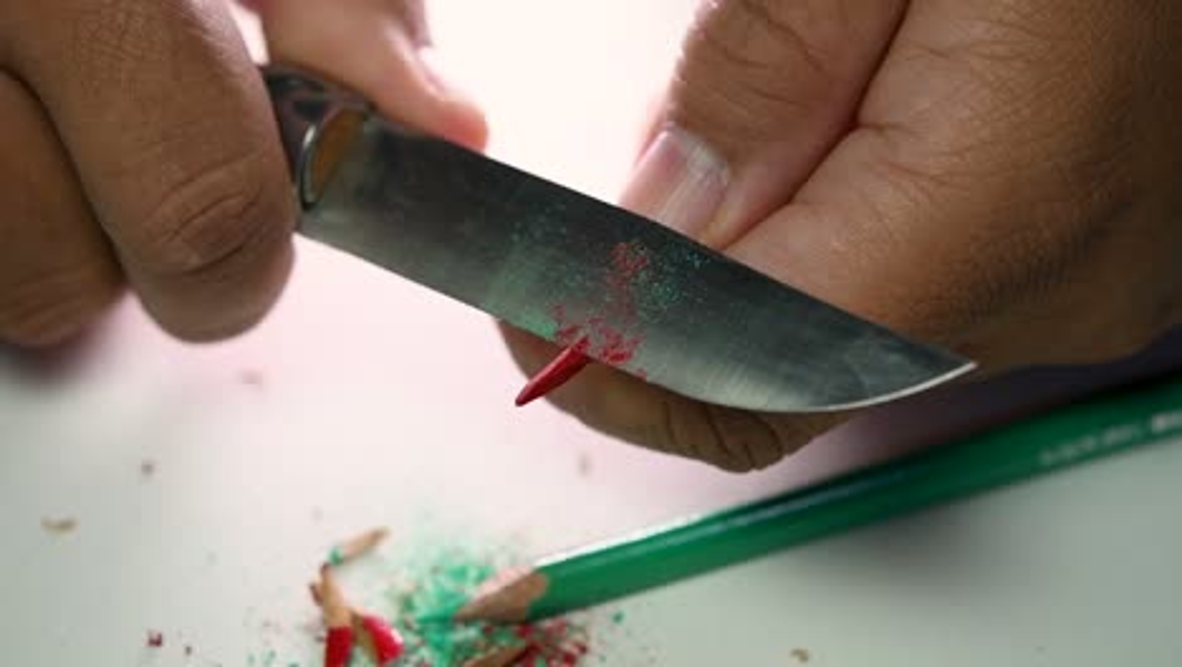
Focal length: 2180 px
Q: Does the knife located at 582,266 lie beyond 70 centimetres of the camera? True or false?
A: False
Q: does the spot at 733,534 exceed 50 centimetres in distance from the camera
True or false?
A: False
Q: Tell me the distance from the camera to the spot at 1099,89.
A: Around 31.9 centimetres
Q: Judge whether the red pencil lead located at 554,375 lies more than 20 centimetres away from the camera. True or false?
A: True
